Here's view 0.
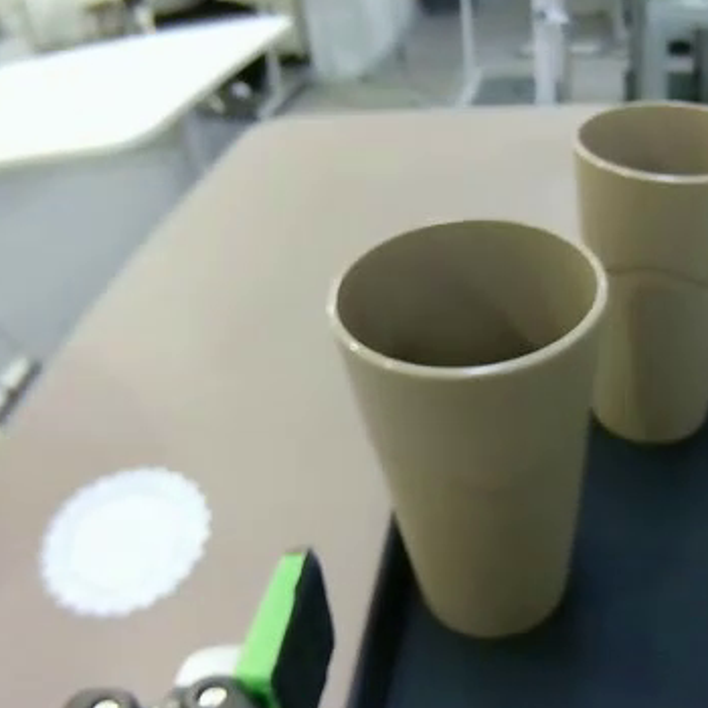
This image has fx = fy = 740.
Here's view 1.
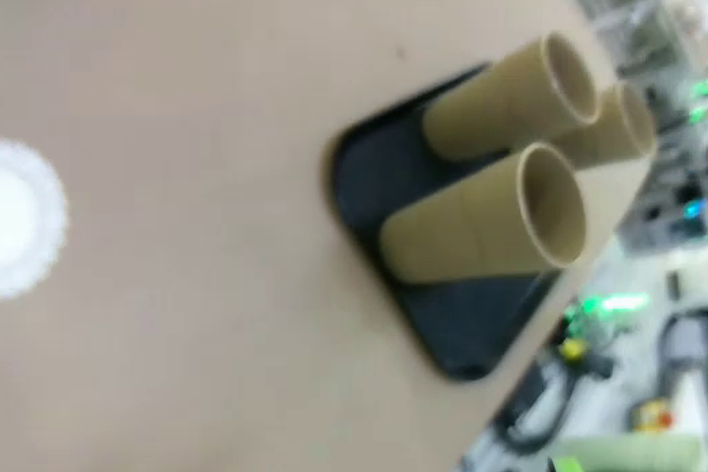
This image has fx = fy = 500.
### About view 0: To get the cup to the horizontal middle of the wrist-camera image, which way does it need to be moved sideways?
left

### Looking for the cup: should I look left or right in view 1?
right

